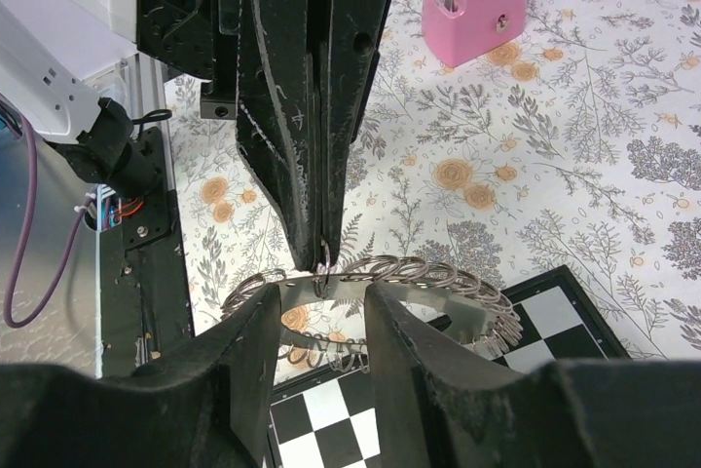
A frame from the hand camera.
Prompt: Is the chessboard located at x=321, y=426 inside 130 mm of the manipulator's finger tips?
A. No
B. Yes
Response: A

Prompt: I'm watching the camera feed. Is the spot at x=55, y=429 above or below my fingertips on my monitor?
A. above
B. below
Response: B

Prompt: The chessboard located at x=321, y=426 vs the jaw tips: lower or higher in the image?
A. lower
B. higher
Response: A

